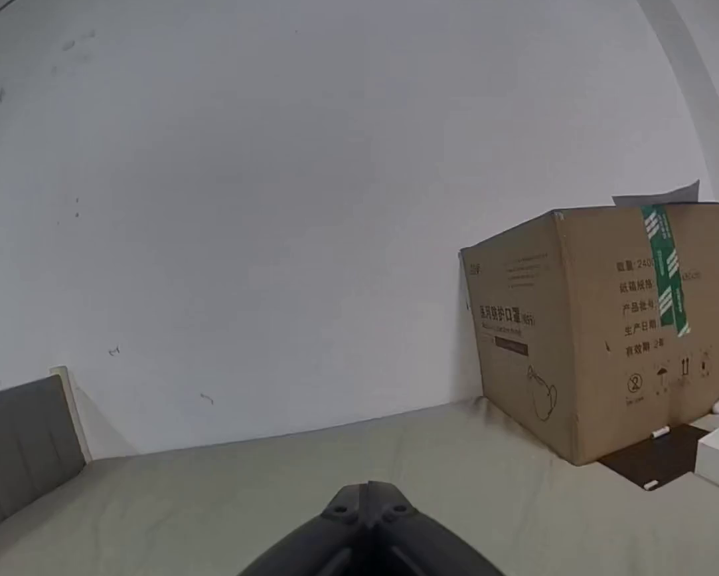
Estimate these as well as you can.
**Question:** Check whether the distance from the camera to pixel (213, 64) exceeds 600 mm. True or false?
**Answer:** true

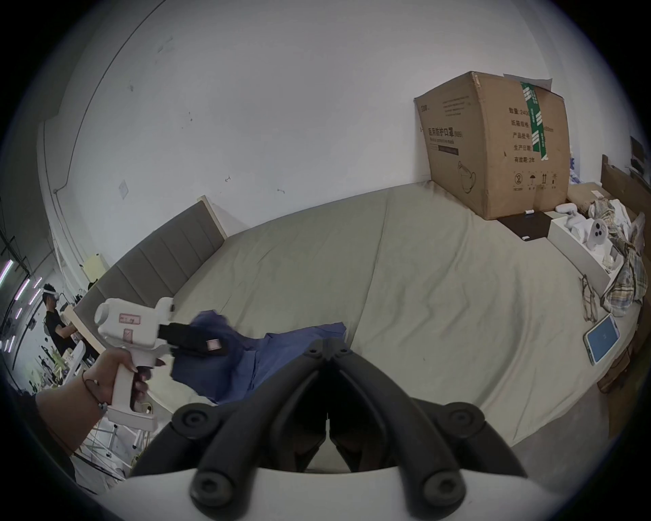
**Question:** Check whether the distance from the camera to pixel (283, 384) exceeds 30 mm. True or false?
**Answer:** true

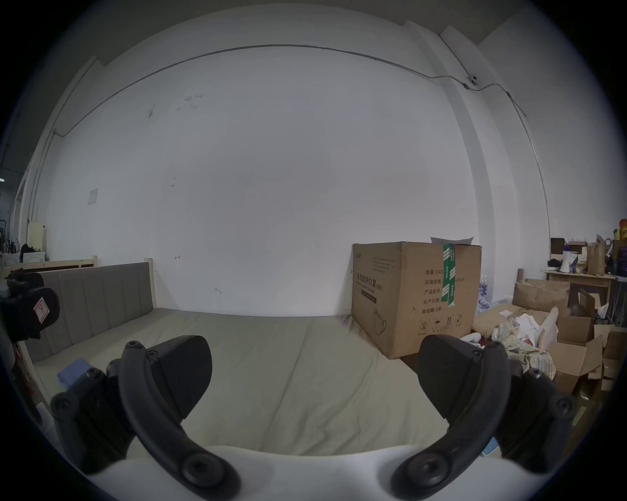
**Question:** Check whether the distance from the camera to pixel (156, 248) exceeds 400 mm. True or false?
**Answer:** true

